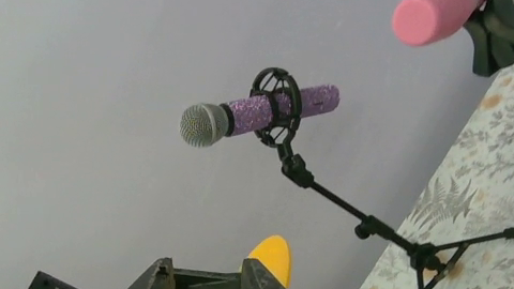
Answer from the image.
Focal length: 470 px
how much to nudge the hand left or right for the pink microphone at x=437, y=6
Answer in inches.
6.2 inches to the right
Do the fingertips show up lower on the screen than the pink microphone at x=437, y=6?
yes
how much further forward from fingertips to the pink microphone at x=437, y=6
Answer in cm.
about 22.9 centimetres
